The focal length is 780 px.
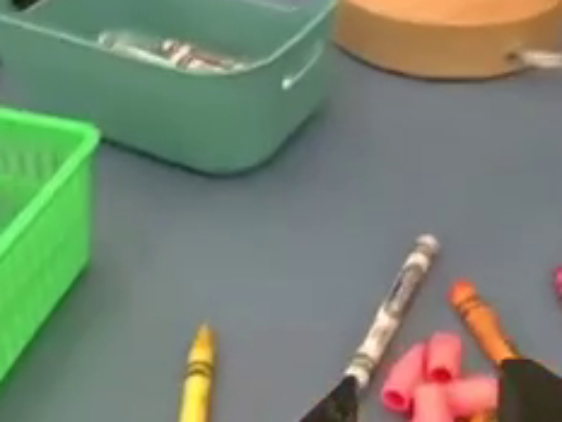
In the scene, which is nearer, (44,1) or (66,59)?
(66,59)

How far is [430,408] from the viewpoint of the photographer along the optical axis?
0.792ft

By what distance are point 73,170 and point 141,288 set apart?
0.190 ft

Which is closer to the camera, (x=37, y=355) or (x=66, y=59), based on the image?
(x=37, y=355)

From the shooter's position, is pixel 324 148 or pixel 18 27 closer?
pixel 18 27

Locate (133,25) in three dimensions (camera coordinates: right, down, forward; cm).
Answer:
(-7.8, -9.9, 43.2)

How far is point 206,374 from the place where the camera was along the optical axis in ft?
0.86

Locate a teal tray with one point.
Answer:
(150, 49)

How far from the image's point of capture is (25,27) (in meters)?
0.34

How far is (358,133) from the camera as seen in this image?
37.1cm

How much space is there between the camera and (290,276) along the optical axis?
303 millimetres

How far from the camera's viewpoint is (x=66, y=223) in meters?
0.28

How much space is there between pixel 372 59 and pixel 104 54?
0.494ft

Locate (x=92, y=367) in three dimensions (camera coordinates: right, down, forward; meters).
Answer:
(-0.065, 0.055, 0.273)

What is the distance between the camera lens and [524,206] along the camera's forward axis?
32.8 cm

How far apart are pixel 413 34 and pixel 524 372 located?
320 mm

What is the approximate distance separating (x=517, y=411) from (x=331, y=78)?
1.095ft

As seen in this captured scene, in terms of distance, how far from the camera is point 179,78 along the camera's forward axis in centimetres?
30.9
